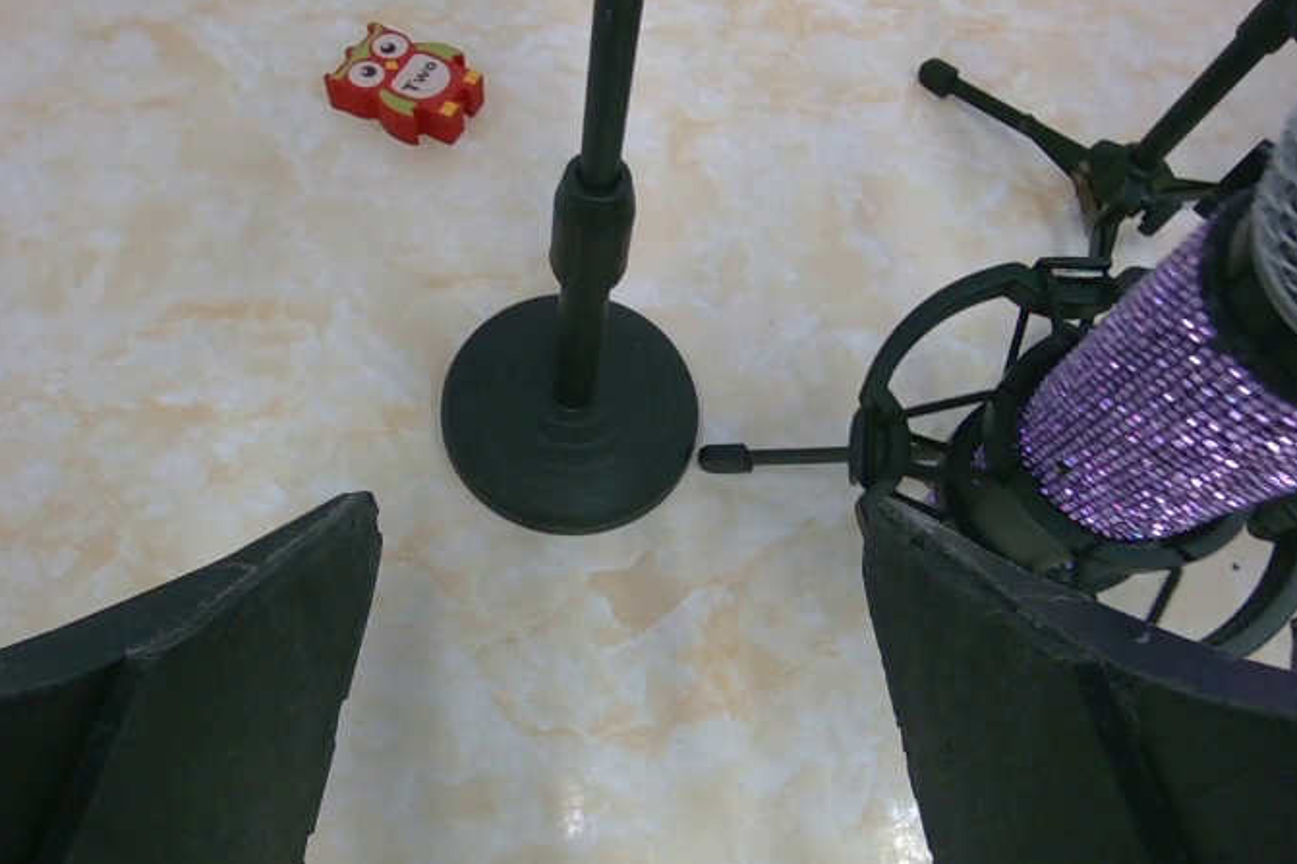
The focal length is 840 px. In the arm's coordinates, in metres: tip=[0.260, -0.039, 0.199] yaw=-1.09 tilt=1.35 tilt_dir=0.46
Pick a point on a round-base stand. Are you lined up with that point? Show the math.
Round-base stand: at (565, 420)
Where the gripper would land if lowered vertically: (570, 694)
Offset right in the picture ≈ -0.006 m
Offset up in the picture ≈ 0.106 m
Picture right, in the arm's axes = (cos(yaw), sin(yaw)) = (cos(-1.09), sin(-1.09)) = (0.462, -0.887)
Picture up, in the arm's axes = (-sin(yaw), cos(yaw)) = (0.887, 0.462)
Move = offset right · picture right + offset up · picture up = -0.006 · (0.462, -0.887) + 0.106 · (0.887, 0.462) = (0.091, 0.054) m
Target = tip + move = (0.260, -0.039) + (0.091, 0.054) = (0.351, 0.015) m
Distance to move = √(0.091² + 0.054²) = 0.106 m
Lined up (within 0.02 m)? 0.106 ≥ 0.02, so no
